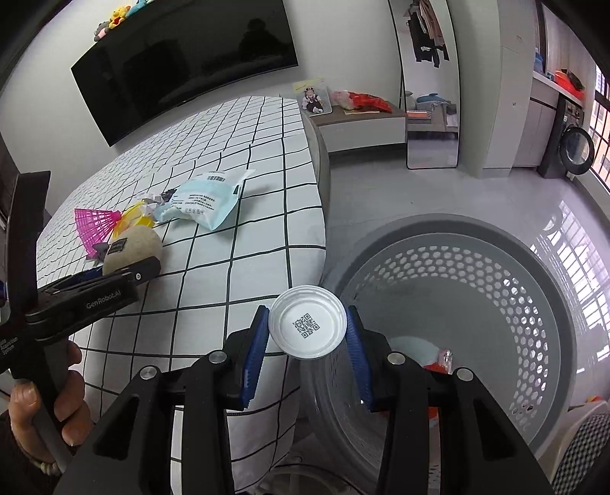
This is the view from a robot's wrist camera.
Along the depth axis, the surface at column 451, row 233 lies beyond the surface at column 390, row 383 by 6 inches.
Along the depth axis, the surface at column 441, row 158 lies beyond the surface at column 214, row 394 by 49 inches.
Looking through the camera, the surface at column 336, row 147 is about 50 inches away.
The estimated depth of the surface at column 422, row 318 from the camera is 13 inches.
